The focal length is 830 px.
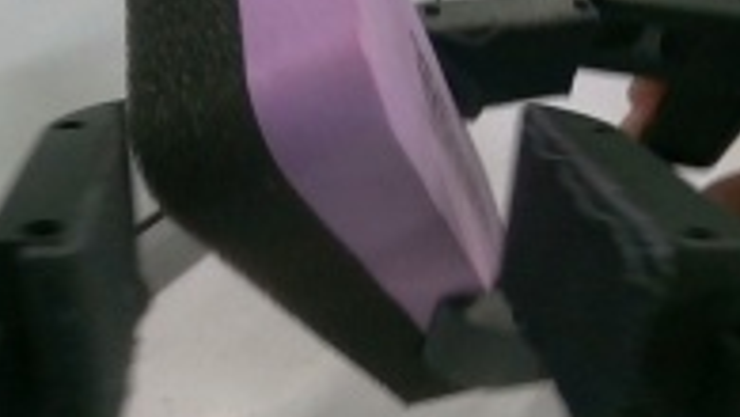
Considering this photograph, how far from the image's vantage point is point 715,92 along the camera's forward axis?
0.174 metres

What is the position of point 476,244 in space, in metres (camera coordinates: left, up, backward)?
(-0.016, -0.006, -0.127)

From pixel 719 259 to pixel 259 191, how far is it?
0.050 metres

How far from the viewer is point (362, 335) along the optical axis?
0.128 meters

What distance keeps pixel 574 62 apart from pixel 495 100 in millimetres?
16

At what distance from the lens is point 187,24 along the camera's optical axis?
4.03 inches

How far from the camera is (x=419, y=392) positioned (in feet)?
0.490

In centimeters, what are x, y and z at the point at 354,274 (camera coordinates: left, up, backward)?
(0.2, -0.9, -11.5)

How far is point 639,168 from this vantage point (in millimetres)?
96

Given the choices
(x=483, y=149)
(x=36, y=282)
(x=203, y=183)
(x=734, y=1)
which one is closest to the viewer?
(x=36, y=282)

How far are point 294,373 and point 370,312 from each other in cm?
11.5

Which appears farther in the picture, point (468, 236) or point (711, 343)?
point (468, 236)

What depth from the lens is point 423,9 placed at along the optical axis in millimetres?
159

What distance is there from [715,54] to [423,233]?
86 millimetres

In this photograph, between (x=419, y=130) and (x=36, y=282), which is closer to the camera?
(x=36, y=282)

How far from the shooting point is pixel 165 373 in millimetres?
215

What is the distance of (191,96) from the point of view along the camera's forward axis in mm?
97

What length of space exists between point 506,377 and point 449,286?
20 millimetres

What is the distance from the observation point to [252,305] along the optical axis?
0.242 metres

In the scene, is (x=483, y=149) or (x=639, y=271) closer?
(x=639, y=271)

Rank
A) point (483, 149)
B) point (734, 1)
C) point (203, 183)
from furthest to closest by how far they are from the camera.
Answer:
1. point (483, 149)
2. point (734, 1)
3. point (203, 183)

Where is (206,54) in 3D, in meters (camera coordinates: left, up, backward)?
(0.020, 0.019, -0.099)

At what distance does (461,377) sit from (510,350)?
11 millimetres
